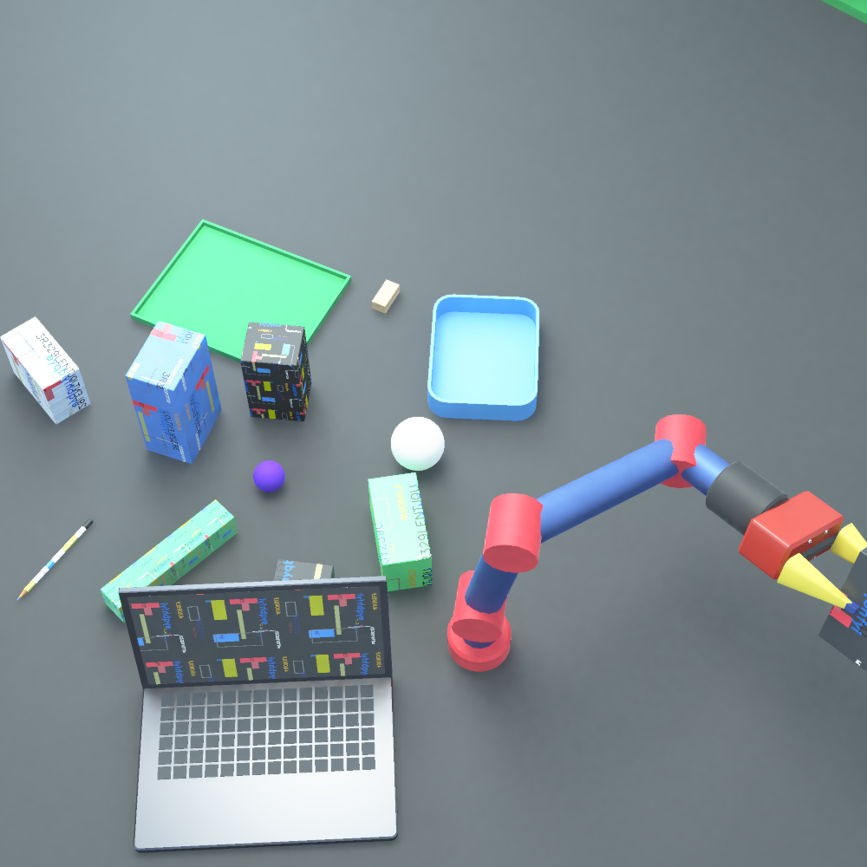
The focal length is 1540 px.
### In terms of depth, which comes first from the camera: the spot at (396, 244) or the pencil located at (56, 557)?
The nearer one is the pencil located at (56, 557).

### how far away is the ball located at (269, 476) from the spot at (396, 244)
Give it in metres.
My estimate is 0.47 meters.

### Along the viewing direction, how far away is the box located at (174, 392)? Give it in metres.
Somewhere near 1.98 meters.

